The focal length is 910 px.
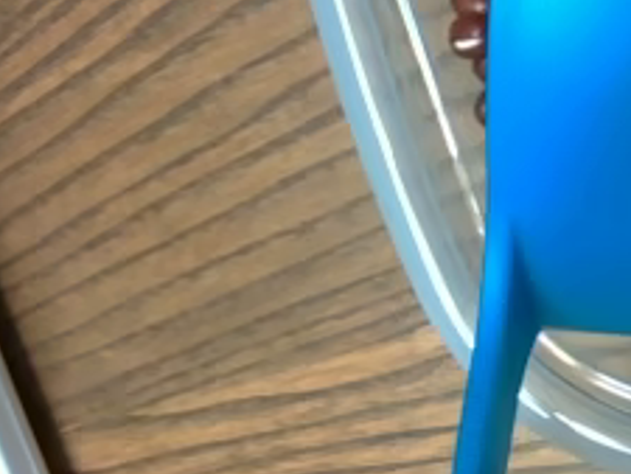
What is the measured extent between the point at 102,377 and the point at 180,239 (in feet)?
0.153

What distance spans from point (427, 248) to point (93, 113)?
137 millimetres

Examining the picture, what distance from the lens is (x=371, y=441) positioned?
210mm

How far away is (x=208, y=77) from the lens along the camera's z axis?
0.703 ft

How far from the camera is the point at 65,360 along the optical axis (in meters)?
0.251

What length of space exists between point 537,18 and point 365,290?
122mm

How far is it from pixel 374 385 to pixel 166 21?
0.307ft

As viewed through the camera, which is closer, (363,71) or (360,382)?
(363,71)

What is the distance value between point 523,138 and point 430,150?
0.097 feet

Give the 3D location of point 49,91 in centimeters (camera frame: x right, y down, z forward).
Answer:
(-6.2, -3.4, 23.7)

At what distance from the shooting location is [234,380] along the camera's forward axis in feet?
0.740

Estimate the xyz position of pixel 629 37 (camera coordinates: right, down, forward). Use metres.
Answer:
(0.030, -0.019, 0.084)

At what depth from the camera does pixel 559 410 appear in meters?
0.110

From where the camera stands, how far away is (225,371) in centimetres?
22.7

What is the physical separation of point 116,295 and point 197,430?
0.039m

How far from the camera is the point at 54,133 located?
9.40 inches

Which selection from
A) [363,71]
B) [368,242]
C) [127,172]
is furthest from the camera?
[127,172]

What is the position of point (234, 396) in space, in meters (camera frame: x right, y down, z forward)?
(-0.019, 0.039, 0.227)

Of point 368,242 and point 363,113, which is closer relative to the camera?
point 363,113

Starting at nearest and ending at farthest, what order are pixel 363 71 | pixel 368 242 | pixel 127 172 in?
pixel 363 71
pixel 368 242
pixel 127 172

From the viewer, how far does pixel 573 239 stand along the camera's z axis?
0.294ft

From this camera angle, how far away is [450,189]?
11.7 cm

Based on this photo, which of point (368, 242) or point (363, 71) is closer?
point (363, 71)
